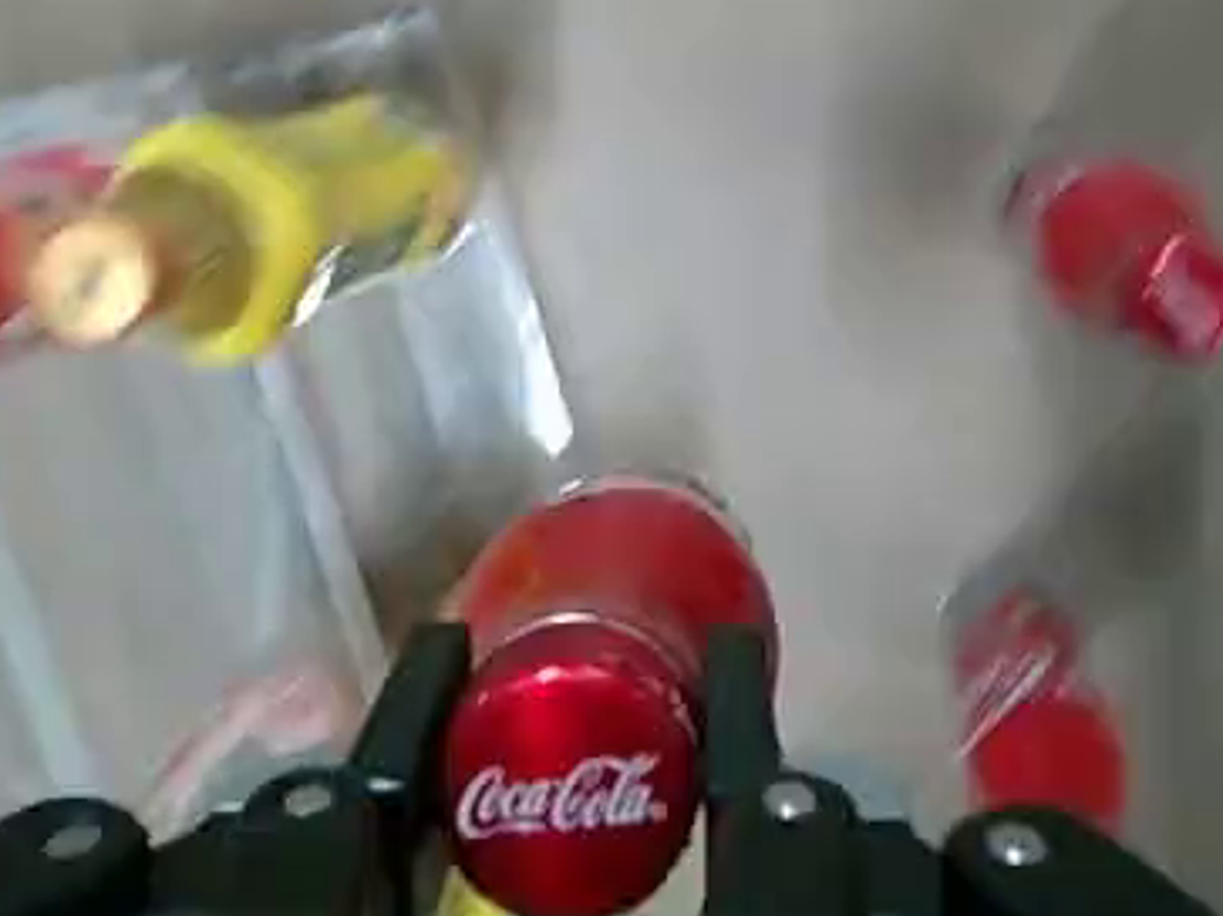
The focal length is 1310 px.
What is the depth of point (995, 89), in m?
0.492
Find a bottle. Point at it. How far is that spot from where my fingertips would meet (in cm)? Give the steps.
Where the fingertips would meet: pixel (590, 688), depth ≈ 15.6 cm
Bottle: pixel (230, 227), depth ≈ 33.8 cm
Ahead = object depth - fingertip depth = 33.8 - 15.6 = 18.2 cm
Right of the fingertips ≈ -10.3 cm
Down from the fingertips ≈ -6.0 cm
Total distance = √(ahead² + right² + down²) = √(18.2² + (-10.3)² + (-6.0)²) = 21.8 cm
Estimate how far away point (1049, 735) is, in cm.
39.9
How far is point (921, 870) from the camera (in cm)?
10.6
